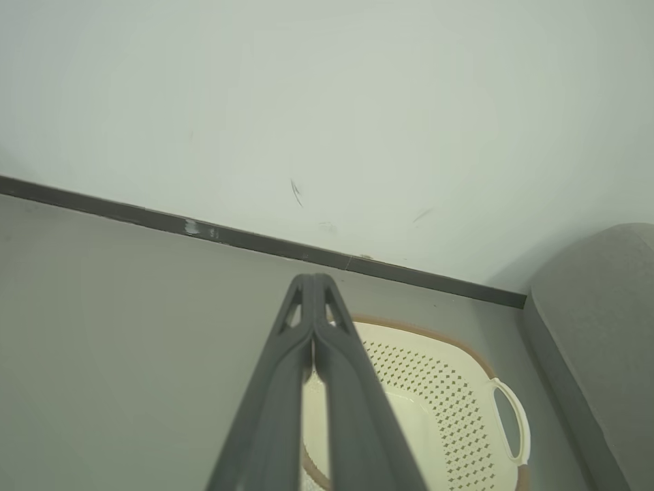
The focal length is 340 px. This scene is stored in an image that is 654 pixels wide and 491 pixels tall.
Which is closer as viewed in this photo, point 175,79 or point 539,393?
point 175,79

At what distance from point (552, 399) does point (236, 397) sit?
57.8cm

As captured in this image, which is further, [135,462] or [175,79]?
[175,79]

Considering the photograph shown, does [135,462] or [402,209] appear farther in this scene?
[402,209]

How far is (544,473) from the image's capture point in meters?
0.52

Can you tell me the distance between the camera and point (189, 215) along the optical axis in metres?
0.66

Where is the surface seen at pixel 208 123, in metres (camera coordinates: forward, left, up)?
(0.531, 0.192, 0.200)

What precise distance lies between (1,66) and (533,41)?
31.11 inches

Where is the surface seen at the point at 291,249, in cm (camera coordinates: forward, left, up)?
(70.2, 7.4, -0.9)

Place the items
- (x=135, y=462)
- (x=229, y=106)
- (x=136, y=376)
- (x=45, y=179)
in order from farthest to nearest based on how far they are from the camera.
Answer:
(x=45, y=179) > (x=229, y=106) > (x=136, y=376) > (x=135, y=462)

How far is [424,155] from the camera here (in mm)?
562

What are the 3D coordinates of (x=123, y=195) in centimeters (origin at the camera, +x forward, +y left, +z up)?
(62.8, 39.4, 9.7)

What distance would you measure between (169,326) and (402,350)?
357mm

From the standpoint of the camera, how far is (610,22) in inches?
16.60

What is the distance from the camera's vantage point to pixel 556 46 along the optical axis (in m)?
0.45

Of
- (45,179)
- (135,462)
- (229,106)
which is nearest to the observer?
(135,462)

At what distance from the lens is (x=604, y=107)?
0.50m

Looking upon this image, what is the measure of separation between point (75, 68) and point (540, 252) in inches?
35.61

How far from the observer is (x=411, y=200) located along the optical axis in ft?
2.04

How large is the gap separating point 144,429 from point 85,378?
106 millimetres

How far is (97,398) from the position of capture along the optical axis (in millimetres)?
412

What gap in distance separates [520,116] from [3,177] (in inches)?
36.59

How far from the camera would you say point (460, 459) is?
0.47 meters
